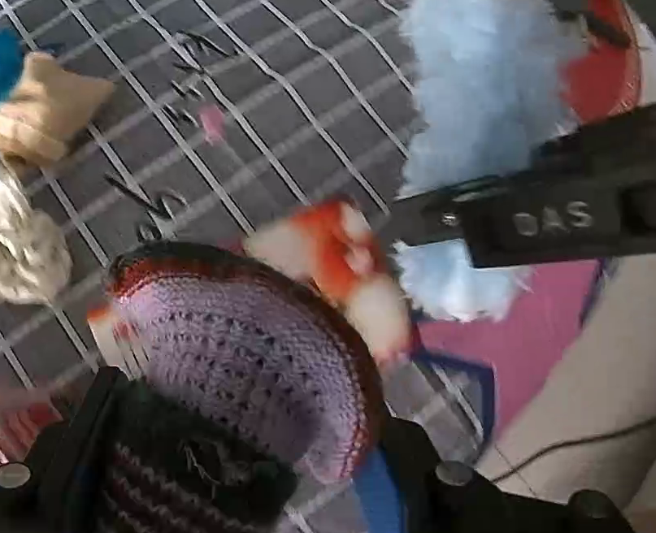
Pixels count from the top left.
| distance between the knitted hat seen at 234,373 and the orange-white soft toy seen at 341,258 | 6.7 inches |
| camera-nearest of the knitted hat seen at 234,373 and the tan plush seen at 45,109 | the knitted hat |
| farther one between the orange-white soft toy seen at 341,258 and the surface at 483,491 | the orange-white soft toy seen at 341,258 |
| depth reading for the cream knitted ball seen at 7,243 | 9.1 inches |
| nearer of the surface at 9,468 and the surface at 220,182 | the surface at 9,468 |
